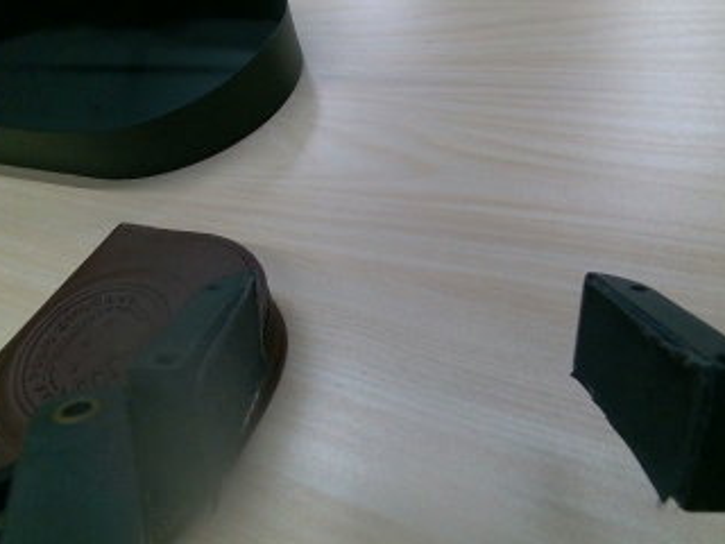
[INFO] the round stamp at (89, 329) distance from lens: 6.2 inches.
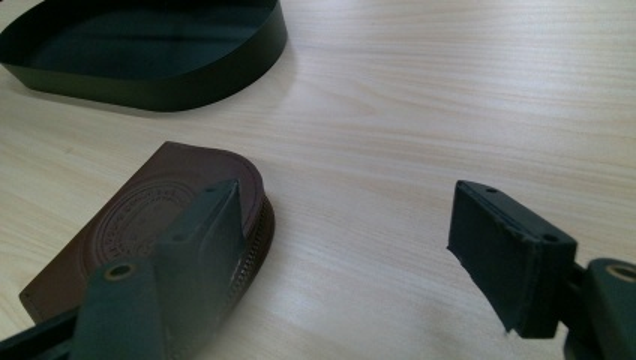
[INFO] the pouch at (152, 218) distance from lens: 6.0 inches.
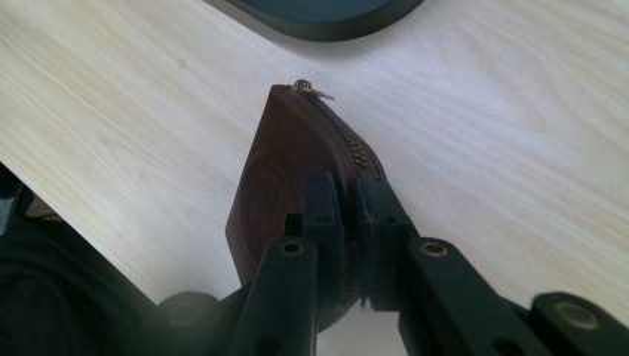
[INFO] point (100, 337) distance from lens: 10.4 inches.
